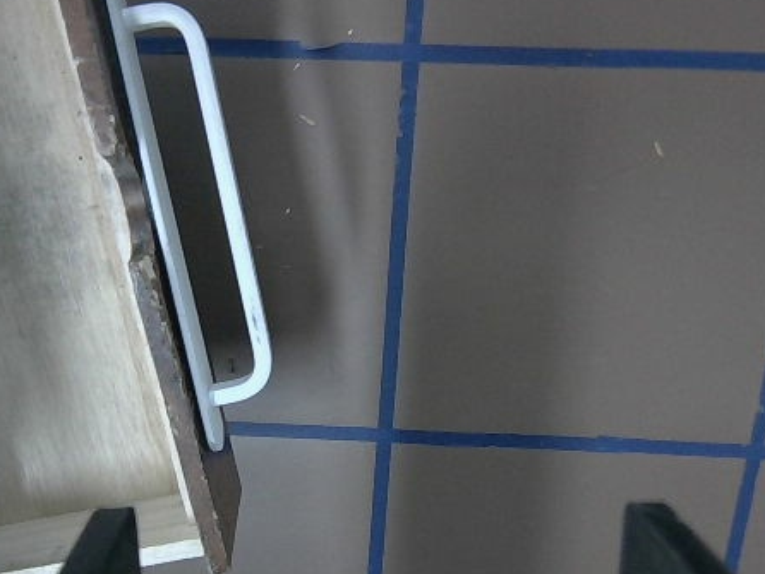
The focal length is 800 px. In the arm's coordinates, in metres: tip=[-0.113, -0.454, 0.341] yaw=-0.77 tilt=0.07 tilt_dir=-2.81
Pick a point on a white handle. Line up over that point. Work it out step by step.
White handle: pixel (160, 14)
Where the gripper would land: (370, 242)
Offset right in the picture ≈ -0.082 m
Offset up in the picture ≈ 0.115 m
Picture right, in the arm's axes = (cos(yaw), sin(yaw)) = (cos(-0.77), sin(-0.77)) = (0.718, -0.696)
Picture up, in the arm's axes = (-sin(yaw), cos(yaw)) = (0.696, 0.718)
Move = offset right × picture right + offset up × picture up = -0.082 × (0.718, -0.696) + 0.115 × (0.696, 0.718) = (0.021, 0.140) m
New position = tip + move = (-0.113, -0.454) + (0.021, 0.140) = (-0.092, -0.314) m
Length of the move = √(0.021² + 0.140²) = 0.142 m
Lined up before the move (within 0.02 m)? 0.142 ≥ 0.02, so no
